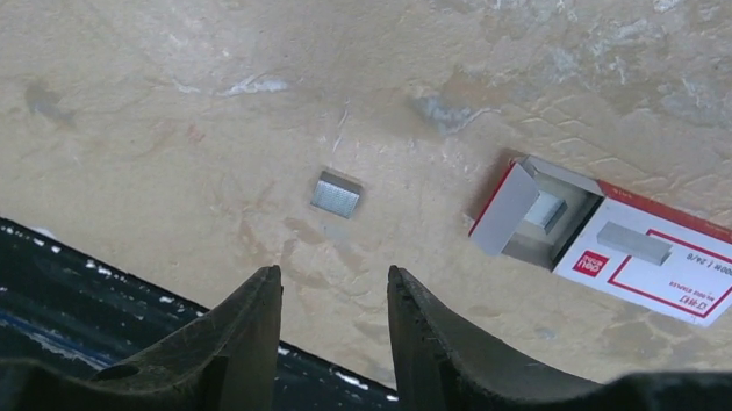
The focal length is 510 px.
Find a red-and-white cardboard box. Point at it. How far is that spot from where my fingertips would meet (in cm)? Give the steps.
Where the fingertips would meet: pixel (330, 306), depth ≈ 14.8 cm
Red-and-white cardboard box: pixel (561, 221), depth ≈ 19.4 cm
Ahead = object depth - fingertip depth = 19.4 - 14.8 = 4.6 cm
Right of the fingertips ≈ 8.8 cm
Down from the fingertips ≈ -2.5 cm
Total distance = √(ahead² + right² + down²) = √(4.6² + 8.8² + (-2.5)²) = 10.2 cm
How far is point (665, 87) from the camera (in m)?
0.171
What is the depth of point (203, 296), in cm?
25.0
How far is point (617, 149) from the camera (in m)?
0.184
